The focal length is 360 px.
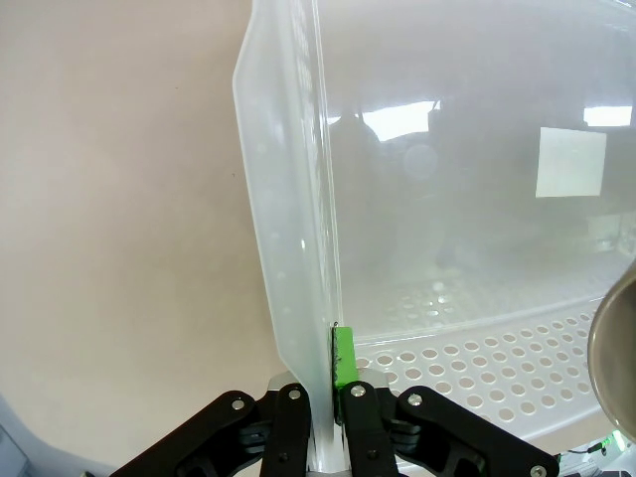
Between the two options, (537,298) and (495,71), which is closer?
(495,71)

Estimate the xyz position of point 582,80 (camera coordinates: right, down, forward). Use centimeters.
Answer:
(16.3, -9.9, 15.5)

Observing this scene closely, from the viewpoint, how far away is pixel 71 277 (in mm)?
221

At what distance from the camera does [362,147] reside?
0.174 meters

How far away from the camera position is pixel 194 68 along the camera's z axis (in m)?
0.175

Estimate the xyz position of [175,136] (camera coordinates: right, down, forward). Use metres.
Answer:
(-0.076, -0.062, 0.188)

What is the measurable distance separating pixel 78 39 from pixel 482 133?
243mm

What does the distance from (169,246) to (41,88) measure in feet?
0.463

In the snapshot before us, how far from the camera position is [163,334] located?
9.42 inches

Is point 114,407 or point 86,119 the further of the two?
point 114,407

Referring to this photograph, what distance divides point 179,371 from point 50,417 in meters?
0.199

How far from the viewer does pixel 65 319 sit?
0.765 ft

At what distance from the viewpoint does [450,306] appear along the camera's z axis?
0.708 feet

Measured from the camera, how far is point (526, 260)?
0.657ft

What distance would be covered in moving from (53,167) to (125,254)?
0.079 m

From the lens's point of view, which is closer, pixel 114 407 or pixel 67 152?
pixel 67 152

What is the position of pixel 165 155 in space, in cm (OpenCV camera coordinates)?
(-8.3, -5.2, 19.1)

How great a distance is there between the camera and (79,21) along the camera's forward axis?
6.28 inches

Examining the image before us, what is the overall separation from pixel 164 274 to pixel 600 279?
318mm

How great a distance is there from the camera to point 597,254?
0.664ft

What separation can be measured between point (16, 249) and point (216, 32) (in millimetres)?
213
